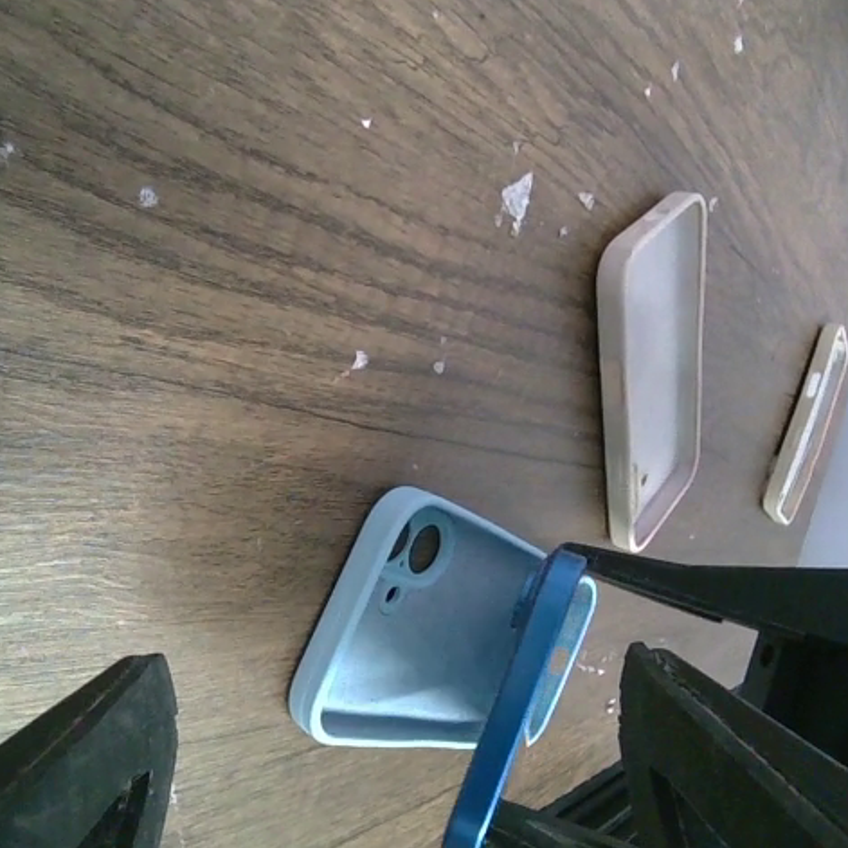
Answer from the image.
**So is the beige case at pixel 650,272 left of the fingers, or right of them?**
For the beige case at pixel 650,272, it's right.

**up or down, tool frame, gripper line to the beige case at pixel 650,272, how far**
Offset is 1.0 cm up.

**What's the depth of the beige case at pixel 650,272 in this frame?**
Its depth is about 29.4 cm.

